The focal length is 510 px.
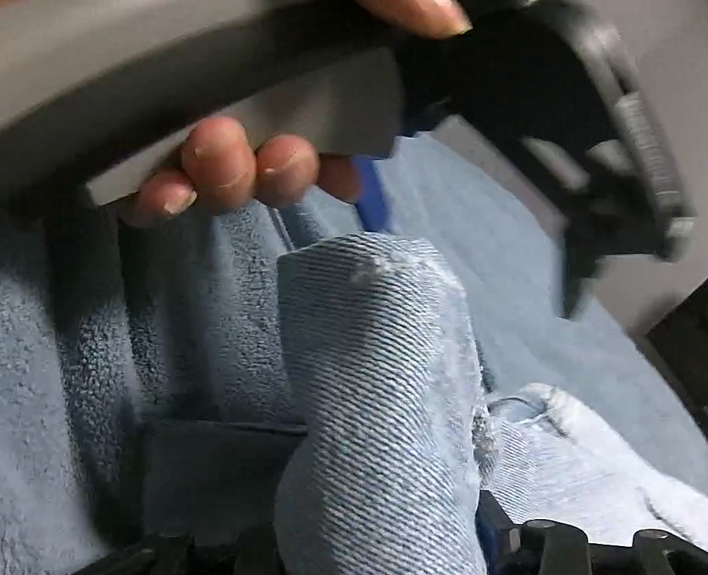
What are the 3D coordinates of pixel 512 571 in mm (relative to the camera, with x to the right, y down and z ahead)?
(30, 54, 83)

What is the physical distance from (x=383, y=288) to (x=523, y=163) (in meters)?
0.10

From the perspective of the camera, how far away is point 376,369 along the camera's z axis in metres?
0.09

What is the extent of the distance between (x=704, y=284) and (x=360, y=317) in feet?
5.94

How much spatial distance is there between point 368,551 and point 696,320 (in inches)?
70.79

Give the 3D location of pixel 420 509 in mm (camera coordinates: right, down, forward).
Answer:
(10, 35, 75)

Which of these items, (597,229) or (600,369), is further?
(600,369)

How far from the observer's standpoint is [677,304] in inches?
63.47

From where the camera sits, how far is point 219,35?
102 mm

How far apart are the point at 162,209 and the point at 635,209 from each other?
0.14 m

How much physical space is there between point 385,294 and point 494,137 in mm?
107

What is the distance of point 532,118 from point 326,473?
0.13 meters

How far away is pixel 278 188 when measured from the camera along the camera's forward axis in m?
0.14

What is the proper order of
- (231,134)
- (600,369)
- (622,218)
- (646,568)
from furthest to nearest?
(600,369)
(622,218)
(231,134)
(646,568)

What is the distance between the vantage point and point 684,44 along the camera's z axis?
182.2 cm

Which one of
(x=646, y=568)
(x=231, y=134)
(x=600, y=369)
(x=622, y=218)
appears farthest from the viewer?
(x=600, y=369)

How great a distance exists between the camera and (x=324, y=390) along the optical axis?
86 mm

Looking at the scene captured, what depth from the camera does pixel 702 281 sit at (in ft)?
5.15

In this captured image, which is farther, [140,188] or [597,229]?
[597,229]

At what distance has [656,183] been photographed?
13.9 cm

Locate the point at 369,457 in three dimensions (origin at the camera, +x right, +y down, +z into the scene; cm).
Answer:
(0.2, 2.7, 7.9)

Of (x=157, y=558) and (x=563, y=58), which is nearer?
(x=157, y=558)

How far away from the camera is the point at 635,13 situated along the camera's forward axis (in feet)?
6.03
